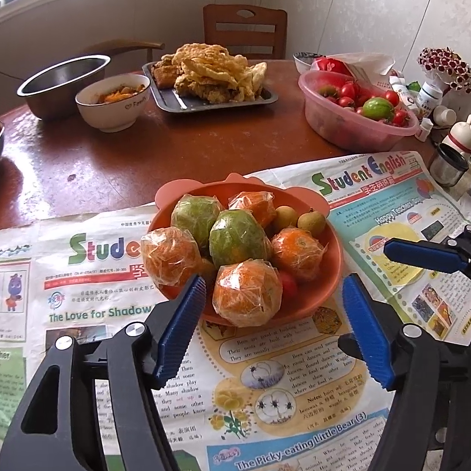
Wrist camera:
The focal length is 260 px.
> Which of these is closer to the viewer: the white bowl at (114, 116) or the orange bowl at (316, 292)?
The orange bowl.
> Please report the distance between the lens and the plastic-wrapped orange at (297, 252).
193 millimeters.
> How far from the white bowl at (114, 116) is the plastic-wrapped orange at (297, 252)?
286 millimeters.
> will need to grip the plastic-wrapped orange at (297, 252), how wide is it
42 millimeters.
